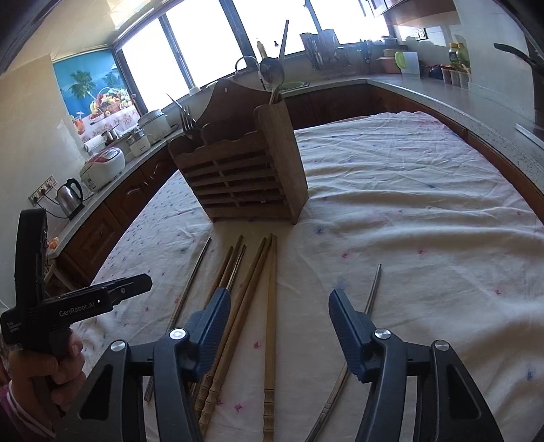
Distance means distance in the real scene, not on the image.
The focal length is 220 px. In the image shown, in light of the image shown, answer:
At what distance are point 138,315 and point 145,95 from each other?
2.607 m

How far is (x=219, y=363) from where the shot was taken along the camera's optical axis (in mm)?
145

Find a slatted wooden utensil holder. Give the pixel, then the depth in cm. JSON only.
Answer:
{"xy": [245, 171], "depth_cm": 23.7}

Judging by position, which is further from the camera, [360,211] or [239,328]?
[360,211]

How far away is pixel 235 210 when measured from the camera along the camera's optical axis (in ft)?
0.942

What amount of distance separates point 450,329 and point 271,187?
0.717 ft

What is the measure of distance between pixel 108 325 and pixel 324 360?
0.298 m

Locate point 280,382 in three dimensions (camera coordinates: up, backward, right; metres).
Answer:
(-0.116, -0.124, 0.005)

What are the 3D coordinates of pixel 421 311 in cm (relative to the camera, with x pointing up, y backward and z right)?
(-6.7, -12.6, 11.4)

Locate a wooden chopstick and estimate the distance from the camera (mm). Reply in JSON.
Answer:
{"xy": [271, 276], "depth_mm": 206}

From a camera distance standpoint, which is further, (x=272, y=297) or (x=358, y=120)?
(x=358, y=120)

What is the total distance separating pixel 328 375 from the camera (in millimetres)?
118

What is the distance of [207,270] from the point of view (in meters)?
0.244

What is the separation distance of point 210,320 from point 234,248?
6.70 inches

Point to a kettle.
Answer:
(70,195)

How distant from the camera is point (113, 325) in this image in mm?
218

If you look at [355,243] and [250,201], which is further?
[250,201]

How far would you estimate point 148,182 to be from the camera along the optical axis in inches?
49.31

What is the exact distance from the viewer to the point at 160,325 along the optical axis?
19.9 centimetres

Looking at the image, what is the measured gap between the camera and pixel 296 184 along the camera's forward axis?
0.841 feet
